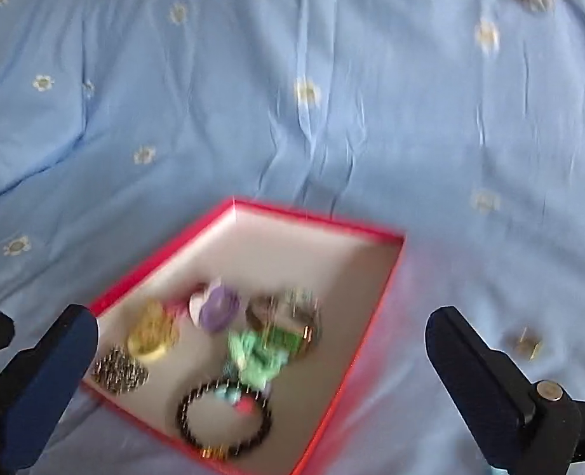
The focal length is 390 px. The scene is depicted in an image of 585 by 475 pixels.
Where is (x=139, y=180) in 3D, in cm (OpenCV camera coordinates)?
(-25.8, -9.4, 62.1)

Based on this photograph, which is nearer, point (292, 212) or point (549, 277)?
point (549, 277)

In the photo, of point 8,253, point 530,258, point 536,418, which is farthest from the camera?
point 8,253

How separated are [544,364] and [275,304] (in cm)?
24.0

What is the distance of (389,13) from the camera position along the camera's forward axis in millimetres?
568

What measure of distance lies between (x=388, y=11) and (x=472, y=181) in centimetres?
31.8

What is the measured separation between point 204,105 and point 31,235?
38.3 centimetres

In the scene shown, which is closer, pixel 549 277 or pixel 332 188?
pixel 549 277

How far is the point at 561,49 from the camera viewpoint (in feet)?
1.557

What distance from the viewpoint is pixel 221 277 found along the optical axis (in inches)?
15.09

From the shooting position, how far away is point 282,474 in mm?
207

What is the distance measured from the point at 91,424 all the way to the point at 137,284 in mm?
150

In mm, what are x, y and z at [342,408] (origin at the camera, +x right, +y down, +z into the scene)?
(35, 118, 250)

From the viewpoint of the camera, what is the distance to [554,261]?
0.350m

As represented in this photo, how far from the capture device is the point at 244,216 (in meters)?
0.471

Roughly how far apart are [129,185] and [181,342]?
15.09 inches

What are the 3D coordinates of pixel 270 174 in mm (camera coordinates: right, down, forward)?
(-33, -98, 606)

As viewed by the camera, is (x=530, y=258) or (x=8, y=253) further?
(x=8, y=253)

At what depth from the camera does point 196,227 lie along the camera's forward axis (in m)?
0.417

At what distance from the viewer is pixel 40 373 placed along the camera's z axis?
6.9cm

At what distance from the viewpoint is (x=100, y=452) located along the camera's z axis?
21.0cm

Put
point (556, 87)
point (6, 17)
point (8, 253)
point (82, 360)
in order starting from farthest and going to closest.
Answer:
point (6, 17), point (556, 87), point (8, 253), point (82, 360)

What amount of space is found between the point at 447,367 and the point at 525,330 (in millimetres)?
259
